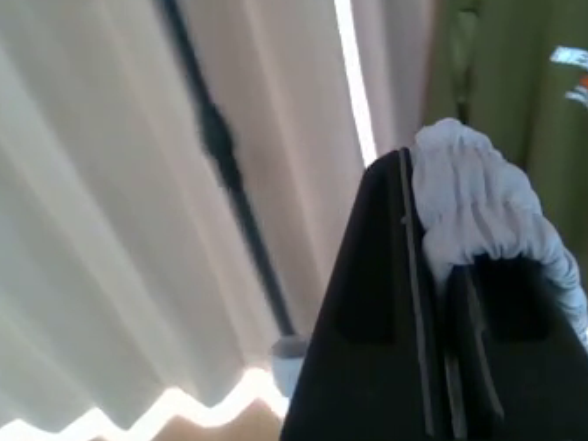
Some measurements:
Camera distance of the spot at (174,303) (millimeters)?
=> ~1135 millimeters
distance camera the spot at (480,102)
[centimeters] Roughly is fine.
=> ~79 centimeters
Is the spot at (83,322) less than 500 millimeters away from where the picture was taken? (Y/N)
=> N
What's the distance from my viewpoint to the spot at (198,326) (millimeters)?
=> ~1194 millimeters
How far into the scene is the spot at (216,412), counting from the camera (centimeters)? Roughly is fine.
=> ~135 centimeters
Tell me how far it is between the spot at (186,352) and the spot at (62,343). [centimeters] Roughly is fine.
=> ~23 centimeters
